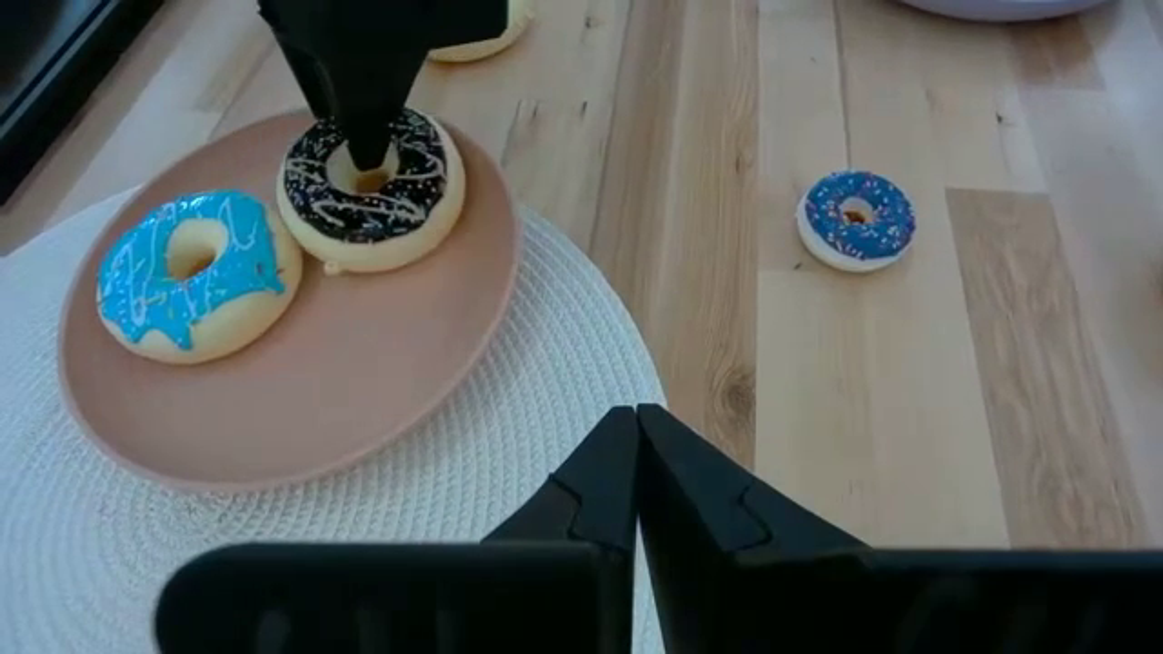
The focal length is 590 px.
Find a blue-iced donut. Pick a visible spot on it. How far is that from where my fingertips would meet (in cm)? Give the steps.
Where the fingertips would meet: at (640, 437), depth ≈ 11.0 cm
Blue-iced donut: at (854, 217), depth ≈ 25.4 cm
Ahead = object depth - fingertip depth = 25.4 - 11.0 = 14.4 cm
Right of the fingertips ≈ 10.7 cm
Down from the fingertips ≈ -7.0 cm
Total distance = sqrt(ahead^2 + right^2 + down^2) = sqrt(14.4^2 + 10.7^2 + (-7.0)^2) = 19.3 cm
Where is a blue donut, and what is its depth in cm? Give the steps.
Pixel: (148, 300)
Edges: (108, 319), (265, 221)
Size in pixels = sqrt((265 - 108)^2 + (319 - 221)^2) = 185 px
Real size ≈ 7.0 cm
Distance from the camera = focal length * real size / size in pixels = 590 * 7.0 / 185 = 22.3 cm
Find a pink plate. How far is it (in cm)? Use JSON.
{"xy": [251, 420], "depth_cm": 23.1}
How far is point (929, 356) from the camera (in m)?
0.237
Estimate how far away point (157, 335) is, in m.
0.227
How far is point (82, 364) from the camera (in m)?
0.231
